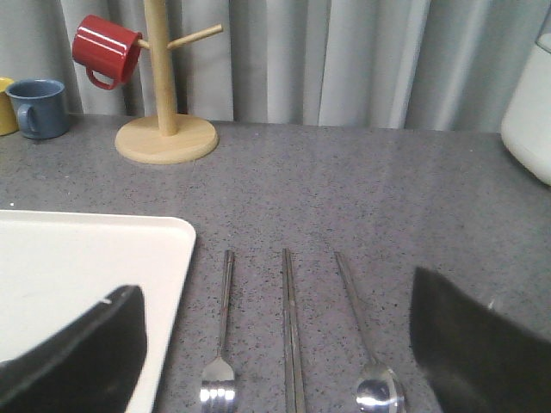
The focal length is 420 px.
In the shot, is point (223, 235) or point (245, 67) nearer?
point (223, 235)

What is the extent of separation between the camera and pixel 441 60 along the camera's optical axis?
691 mm

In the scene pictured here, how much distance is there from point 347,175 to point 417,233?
139 mm

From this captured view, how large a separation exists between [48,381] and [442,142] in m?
0.698

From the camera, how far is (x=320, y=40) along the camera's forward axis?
66.8 centimetres

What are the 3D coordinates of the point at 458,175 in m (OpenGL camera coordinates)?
(0.261, 0.030, -0.599)

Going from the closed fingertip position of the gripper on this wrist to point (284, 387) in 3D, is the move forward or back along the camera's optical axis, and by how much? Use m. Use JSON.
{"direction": "forward", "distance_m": 0.205}

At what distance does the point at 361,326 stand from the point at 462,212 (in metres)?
0.239

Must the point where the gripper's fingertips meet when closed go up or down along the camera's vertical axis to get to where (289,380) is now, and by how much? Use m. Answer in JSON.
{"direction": "down", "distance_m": 0.108}

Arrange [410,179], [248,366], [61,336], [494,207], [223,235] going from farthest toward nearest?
[410,179] → [494,207] → [223,235] → [248,366] → [61,336]

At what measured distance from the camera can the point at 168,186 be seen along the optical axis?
543 millimetres

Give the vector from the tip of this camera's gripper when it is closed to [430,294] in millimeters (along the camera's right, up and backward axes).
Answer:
(35, 8, 13)

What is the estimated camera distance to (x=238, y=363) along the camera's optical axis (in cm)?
33.8

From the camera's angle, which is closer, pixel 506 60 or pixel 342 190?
pixel 342 190

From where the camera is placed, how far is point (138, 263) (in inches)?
16.54

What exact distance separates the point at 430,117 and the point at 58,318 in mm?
642

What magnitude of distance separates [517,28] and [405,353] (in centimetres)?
54.2

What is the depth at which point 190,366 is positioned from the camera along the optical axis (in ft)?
1.095

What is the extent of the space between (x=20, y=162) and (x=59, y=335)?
1.889 ft

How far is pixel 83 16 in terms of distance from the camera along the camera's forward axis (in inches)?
24.88

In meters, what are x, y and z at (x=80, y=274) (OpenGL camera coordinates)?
(-0.183, -0.074, -0.406)

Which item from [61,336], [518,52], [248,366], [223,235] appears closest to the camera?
[61,336]

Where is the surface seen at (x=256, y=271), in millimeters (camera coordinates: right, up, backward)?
(-17, -75, -422)

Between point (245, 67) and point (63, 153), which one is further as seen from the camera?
point (245, 67)

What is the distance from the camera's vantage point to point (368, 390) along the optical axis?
32.3 centimetres

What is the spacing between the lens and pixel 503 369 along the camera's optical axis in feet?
0.245

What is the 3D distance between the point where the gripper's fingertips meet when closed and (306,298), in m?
0.288
